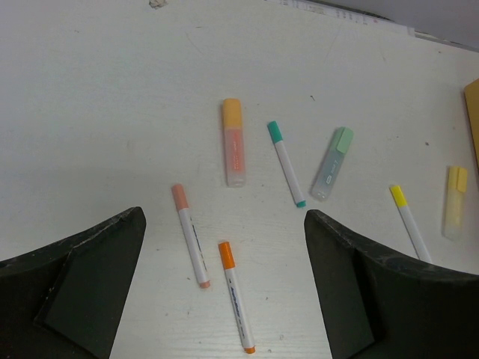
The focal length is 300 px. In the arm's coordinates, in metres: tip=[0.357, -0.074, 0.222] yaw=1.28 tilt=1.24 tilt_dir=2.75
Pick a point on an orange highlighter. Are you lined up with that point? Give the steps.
Orange highlighter: pixel (232, 105)
Where the gripper would land if it went straight down: (183, 255)
Offset right in the picture: about 0.051 m
Offset up in the picture: about 0.190 m
Picture right, in the arm's axes = (cos(yaw), sin(yaw)) = (cos(1.28), sin(1.28)) = (0.287, 0.958)
Picture up, in the arm's axes = (-sin(yaw), cos(yaw)) = (-0.958, 0.287)
Move = offset right * picture right + offset up * picture up = 0.051 * (0.287, 0.958) + 0.190 * (-0.958, 0.287) = (-0.167, 0.103) m
Goal = tip + move = (0.357, -0.074) + (-0.167, 0.103) = (0.190, 0.029) m
Distance to move = sqrt((-0.167)^2 + 0.103^2) = 0.196 m
Lined up (within 0.02 m)? 0.196 >= 0.02, so no
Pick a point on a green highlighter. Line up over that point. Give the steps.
Green highlighter: pixel (343, 134)
Where the gripper would land if it went straight down: (183, 255)
Offset right in the picture: about 0.212 m
Offset up in the picture: about 0.168 m
Picture right, in the arm's axes = (cos(yaw), sin(yaw)) = (cos(1.28), sin(1.28)) = (0.287, 0.958)
Picture up, in the arm's axes = (-sin(yaw), cos(yaw)) = (-0.958, 0.287)
Move = offset right * picture right + offset up * picture up = 0.212 * (0.287, 0.958) + 0.168 * (-0.958, 0.287) = (-0.100, 0.251) m
Goal = tip + move = (0.357, -0.074) + (-0.100, 0.251) = (0.257, 0.177) m
Distance to move = sqrt((-0.100)^2 + 0.251^2) = 0.270 m
Lined up before moving (within 0.02 m)? 0.270 >= 0.02, so no
